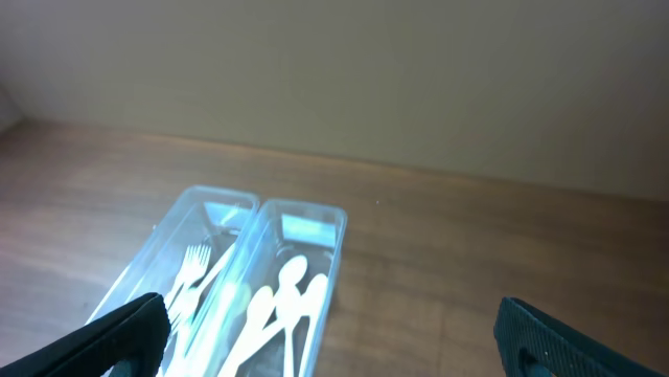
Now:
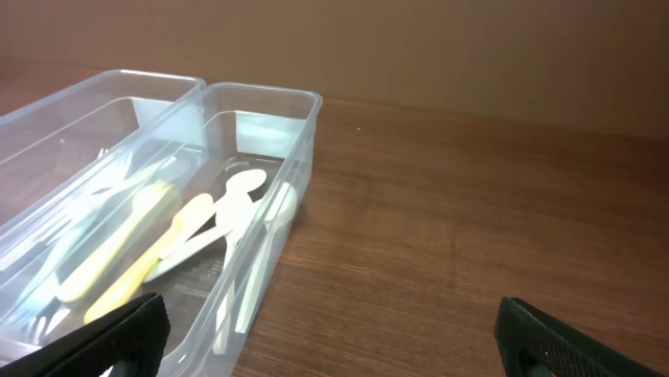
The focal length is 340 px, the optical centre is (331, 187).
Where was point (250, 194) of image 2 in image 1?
[297, 286]
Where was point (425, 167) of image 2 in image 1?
[429, 245]
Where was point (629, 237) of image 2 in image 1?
[582, 315]
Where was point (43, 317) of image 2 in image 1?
out of view
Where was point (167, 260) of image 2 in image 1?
[250, 350]
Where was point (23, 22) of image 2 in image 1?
[100, 103]
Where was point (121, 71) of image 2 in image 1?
[198, 188]
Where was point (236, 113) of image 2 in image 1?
[282, 216]
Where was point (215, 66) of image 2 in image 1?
[256, 136]
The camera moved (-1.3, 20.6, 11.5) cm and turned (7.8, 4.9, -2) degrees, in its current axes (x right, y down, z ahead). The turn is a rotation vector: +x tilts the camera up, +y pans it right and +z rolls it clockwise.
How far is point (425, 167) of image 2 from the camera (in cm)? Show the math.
Same point in image 1: (429, 245)
Lens distortion: small
With the camera's turn undone = (429, 245) rotated by (-7.8, -4.9, 2) degrees = (398, 295)
Parallax in y = 295 − 167 = 128 px
Pixels from centre = 295 − 187 = 108 px
Depth = (focal length × move down − pixels from centre × move ahead) / parallax = (340 × 20.6 − 108 × 11.5) / 128 = (7004 − 1242) / 128 = 5762 / 128 = 45.0 cm
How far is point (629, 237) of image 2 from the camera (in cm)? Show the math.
Same point in image 1: (582, 315)
Lens distortion: small
With the camera's turn undone = (582, 315) rotated by (-7.8, -4.9, 2) degrees = (548, 370)
Parallax in y = 370 − 237 = 133 px
Pixels from centre = 370 − 187 = 183 px
Depth = (focal length × move down − pixels from centre × move ahead) / parallax = (340 × 20.6 − 183 × 11.5) / 133 = (7004 − 2104.5) / 133 = 4899.5 / 133 = 36.8 cm
